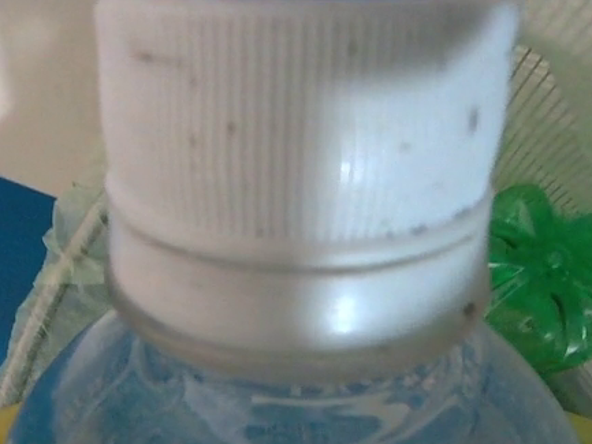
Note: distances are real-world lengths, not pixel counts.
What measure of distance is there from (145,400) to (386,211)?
45 mm

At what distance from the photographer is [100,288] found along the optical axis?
185 millimetres

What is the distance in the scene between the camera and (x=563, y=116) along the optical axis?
0.453ft

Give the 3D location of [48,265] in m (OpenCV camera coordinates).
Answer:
(-0.085, 0.015, 0.182)

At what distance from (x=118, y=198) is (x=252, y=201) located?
25mm

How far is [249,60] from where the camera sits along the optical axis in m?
0.072

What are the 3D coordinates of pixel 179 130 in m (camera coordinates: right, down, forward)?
(-0.017, -0.013, 0.077)

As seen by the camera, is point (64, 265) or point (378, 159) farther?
point (64, 265)

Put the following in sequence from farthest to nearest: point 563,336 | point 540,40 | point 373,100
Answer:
1. point 563,336
2. point 540,40
3. point 373,100

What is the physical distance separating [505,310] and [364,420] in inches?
4.46

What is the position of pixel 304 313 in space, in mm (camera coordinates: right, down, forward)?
(1, 14, 80)

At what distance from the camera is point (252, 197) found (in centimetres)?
7.7

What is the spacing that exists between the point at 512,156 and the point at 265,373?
0.124 meters

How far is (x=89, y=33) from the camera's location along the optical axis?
0.809 feet

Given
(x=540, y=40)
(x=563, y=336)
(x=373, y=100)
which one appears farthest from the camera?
(x=563, y=336)

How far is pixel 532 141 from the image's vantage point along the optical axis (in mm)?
158

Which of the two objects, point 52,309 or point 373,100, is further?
point 52,309

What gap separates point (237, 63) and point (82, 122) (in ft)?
0.780

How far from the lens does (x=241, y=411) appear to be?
0.251 feet

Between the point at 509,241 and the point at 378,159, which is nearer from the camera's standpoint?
the point at 378,159

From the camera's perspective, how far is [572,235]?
0.588ft

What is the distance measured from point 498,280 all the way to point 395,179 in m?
0.111

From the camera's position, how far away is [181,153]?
0.255ft
